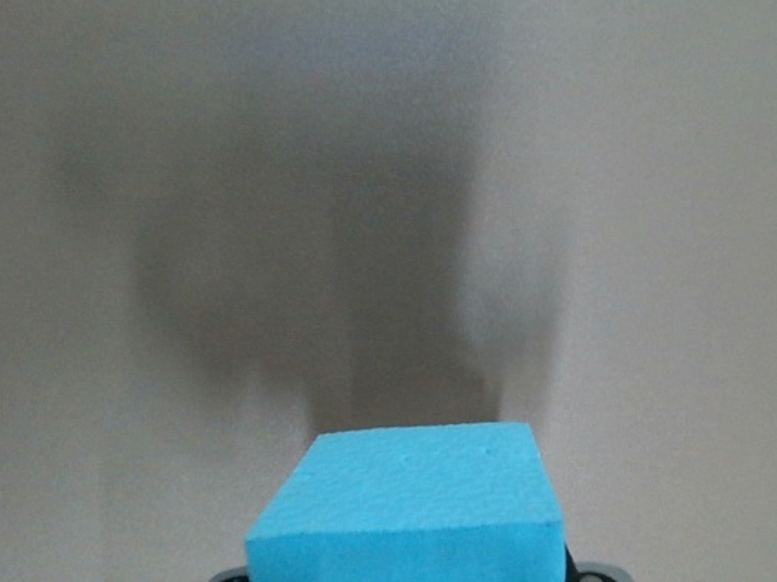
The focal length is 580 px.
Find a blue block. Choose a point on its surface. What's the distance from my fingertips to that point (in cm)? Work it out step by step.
Where the fingertips would meet: pixel (428, 529), depth ≈ 16.4 cm
Blue block: pixel (408, 548), depth ≈ 10.0 cm
Ahead = object depth − fingertip depth = 10.0 − 16.4 = -6.4 cm
Right of the fingertips ≈ 0.1 cm
Down from the fingertips ≈ -2.0 cm
Total distance = √(ahead² + right² + down²) = √((-6.4)² + 0.1² + (-2.0)²) = 6.7 cm
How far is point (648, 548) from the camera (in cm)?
22.6
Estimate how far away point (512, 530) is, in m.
0.10
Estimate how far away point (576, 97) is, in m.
0.20
